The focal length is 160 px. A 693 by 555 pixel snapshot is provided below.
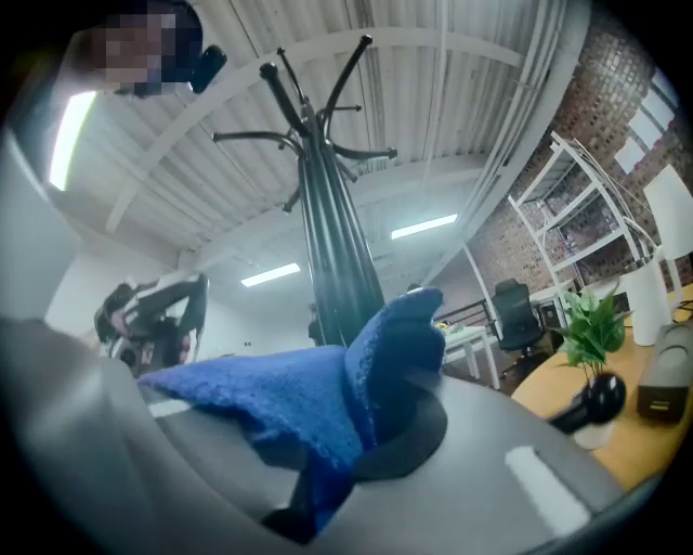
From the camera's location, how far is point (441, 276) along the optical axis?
5.266 m

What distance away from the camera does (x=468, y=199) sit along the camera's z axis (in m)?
2.401

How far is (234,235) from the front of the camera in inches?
88.52

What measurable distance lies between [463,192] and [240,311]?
5420 millimetres

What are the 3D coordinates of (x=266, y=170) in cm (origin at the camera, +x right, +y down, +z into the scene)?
(-98.2, -121.5, 163.4)

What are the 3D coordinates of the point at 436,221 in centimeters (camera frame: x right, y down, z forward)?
(141.1, -84.2, 242.4)

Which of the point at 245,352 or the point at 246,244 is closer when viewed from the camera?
the point at 246,244

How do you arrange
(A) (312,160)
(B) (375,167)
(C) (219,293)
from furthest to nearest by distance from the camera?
(C) (219,293) → (B) (375,167) → (A) (312,160)

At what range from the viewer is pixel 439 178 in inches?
74.42

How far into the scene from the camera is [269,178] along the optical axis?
5.705ft

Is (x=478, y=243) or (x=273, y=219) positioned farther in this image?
(x=478, y=243)

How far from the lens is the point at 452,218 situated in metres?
2.402

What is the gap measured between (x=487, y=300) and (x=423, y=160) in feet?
10.418

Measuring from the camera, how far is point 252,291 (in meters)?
3.934

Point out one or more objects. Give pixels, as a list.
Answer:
- blue cloth (326,402)
- pole (330,259)

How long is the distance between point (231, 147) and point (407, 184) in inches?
83.17

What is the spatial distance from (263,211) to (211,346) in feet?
8.559

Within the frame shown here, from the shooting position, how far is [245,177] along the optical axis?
5.261 ft
